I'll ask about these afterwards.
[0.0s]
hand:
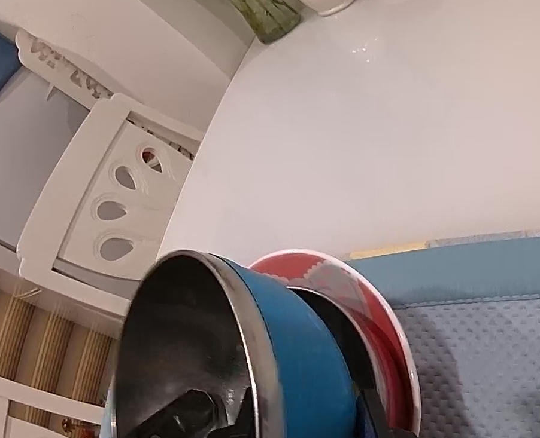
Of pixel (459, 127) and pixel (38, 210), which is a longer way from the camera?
Pixel (38, 210)
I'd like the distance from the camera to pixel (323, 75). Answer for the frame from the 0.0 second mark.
45 centimeters
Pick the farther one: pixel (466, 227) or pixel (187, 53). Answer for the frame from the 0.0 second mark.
Pixel (187, 53)
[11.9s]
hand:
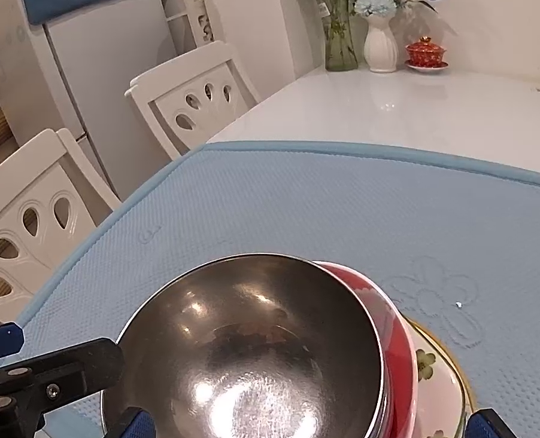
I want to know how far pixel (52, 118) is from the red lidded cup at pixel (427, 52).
108 centimeters
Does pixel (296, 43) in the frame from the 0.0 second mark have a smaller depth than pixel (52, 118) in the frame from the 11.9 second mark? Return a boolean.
True
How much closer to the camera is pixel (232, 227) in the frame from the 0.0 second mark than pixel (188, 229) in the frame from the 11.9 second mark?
7 centimeters
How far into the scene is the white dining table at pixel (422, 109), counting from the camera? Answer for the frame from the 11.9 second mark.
66 centimeters
